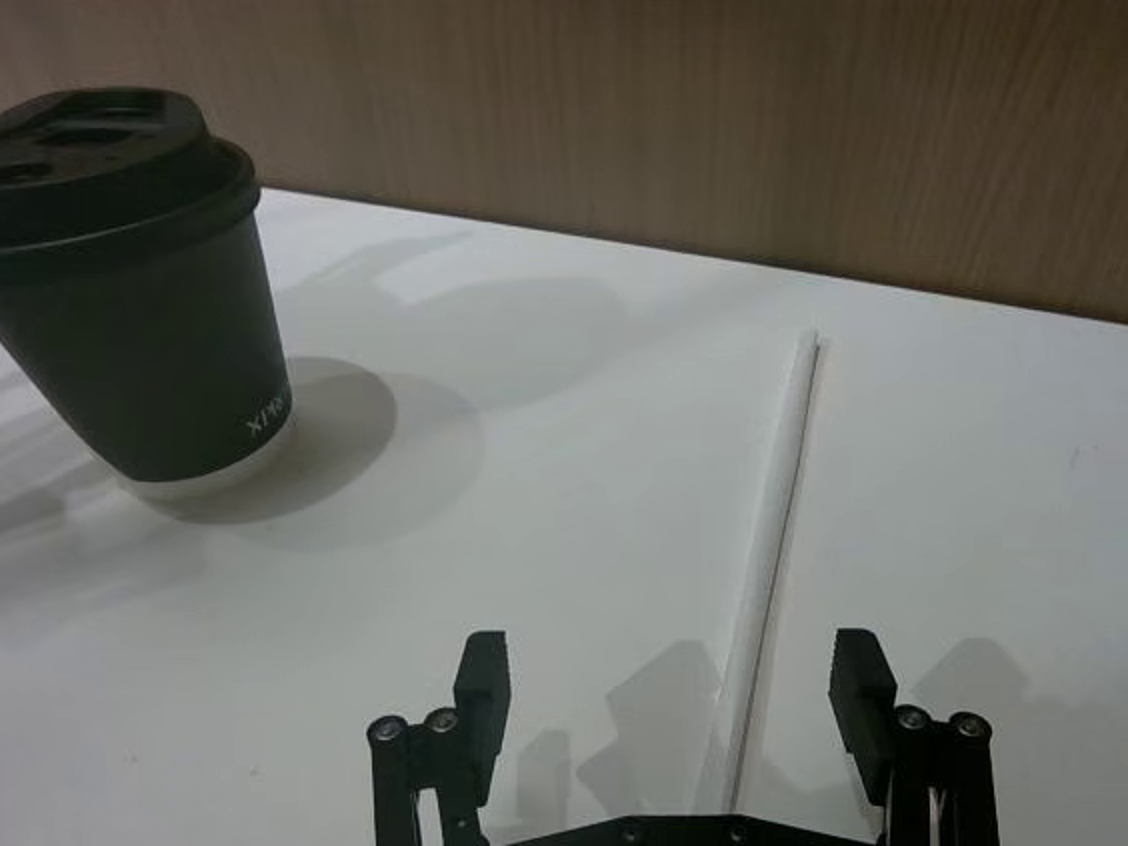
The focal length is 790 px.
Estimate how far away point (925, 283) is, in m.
0.36
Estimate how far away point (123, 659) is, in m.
0.22
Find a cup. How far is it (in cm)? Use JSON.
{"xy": [123, 273], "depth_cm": 19.5}
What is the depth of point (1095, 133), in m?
0.30
